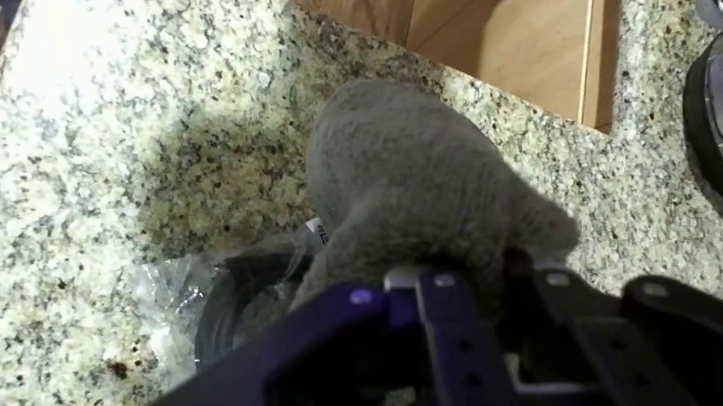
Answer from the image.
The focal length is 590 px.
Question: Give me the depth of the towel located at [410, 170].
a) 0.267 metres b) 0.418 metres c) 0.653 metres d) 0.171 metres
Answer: d) 0.171 metres

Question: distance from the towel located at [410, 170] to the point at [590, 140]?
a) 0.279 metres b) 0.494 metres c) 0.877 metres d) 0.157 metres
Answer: b) 0.494 metres

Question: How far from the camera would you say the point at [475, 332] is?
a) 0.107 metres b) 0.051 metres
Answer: a) 0.107 metres

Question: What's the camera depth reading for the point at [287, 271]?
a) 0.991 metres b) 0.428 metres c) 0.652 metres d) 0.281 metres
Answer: b) 0.428 metres

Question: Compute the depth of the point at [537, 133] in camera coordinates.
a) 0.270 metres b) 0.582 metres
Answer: b) 0.582 metres

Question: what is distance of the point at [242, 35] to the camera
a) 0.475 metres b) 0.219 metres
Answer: a) 0.475 metres

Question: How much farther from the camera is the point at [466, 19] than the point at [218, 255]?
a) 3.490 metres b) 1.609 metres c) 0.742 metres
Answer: c) 0.742 metres

